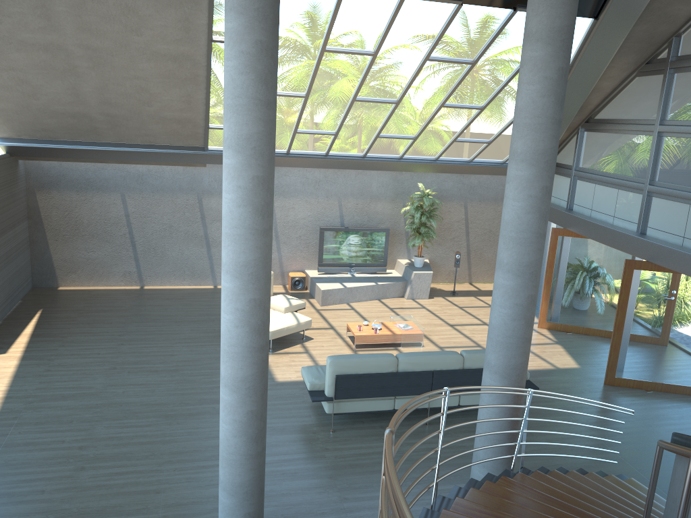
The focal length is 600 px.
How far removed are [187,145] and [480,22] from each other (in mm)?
5752

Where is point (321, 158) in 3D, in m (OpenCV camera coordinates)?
(-0.47, -1.97, 11.71)

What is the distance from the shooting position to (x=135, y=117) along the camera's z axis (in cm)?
993

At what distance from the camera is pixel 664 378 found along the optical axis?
8983mm

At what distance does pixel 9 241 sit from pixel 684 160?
11.1 m

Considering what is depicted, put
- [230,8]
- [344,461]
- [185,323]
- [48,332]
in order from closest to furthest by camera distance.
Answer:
[230,8] → [344,461] → [48,332] → [185,323]

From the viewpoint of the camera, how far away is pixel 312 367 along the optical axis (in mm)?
7760

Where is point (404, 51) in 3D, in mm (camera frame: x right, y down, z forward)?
(837, -2941, 8482)

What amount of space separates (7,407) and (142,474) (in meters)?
2.44

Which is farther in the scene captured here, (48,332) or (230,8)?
(48,332)

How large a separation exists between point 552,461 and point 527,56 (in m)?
4.64

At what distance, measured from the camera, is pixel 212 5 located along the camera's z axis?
725cm

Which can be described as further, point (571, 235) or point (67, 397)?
point (571, 235)

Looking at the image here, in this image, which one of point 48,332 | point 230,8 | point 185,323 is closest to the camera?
point 230,8

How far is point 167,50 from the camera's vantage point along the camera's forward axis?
820 centimetres

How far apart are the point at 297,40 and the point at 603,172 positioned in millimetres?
5757

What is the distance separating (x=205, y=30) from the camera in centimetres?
784

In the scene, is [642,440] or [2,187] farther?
[2,187]

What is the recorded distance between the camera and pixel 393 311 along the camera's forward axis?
12.0m

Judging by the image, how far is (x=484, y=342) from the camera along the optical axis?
10641mm

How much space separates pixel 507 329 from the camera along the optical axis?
5126 millimetres

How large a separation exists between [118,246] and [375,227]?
5.45m

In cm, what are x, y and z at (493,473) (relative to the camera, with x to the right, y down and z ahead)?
(134, 194, 543)
